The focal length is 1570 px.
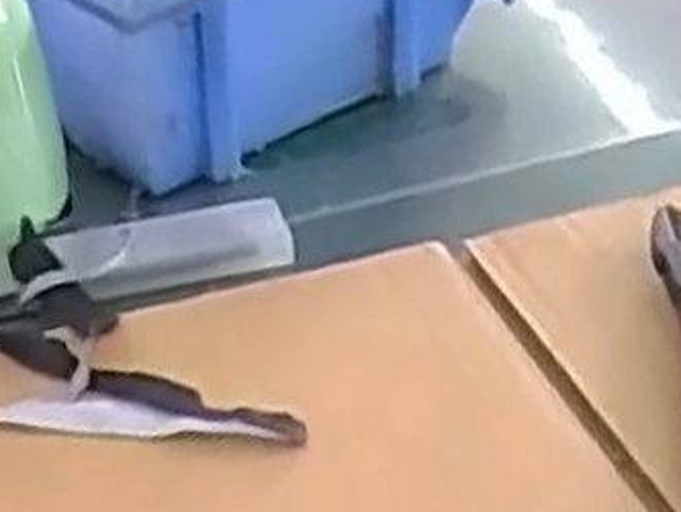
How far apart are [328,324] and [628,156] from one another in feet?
0.516

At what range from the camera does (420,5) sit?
58.4cm

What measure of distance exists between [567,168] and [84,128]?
0.170 metres

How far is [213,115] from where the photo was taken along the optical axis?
1.814 feet

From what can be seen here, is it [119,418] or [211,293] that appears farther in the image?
[211,293]

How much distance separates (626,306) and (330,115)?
6.49 inches

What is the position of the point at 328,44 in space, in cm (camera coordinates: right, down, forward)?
(-0.4, -7.6, 56.6)

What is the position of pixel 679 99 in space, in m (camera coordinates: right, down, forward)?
(0.136, -0.063, 0.628)

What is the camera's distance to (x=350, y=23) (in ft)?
1.866

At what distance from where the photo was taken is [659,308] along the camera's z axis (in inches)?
18.00

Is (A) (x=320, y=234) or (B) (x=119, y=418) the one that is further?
(A) (x=320, y=234)

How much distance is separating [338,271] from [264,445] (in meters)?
0.083

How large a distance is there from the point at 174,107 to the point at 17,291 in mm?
94

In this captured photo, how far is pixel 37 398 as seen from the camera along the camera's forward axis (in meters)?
0.433

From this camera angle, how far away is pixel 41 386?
0.437 m

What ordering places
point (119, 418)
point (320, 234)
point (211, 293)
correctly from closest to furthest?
point (119, 418) < point (211, 293) < point (320, 234)

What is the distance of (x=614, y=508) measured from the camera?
0.403m

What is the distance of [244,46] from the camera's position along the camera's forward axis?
0.539m

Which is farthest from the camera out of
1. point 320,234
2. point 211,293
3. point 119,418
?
point 320,234

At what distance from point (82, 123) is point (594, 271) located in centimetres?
18.8

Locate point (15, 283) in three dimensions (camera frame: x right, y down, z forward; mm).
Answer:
(-100, 9, 487)

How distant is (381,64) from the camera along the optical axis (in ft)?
1.933
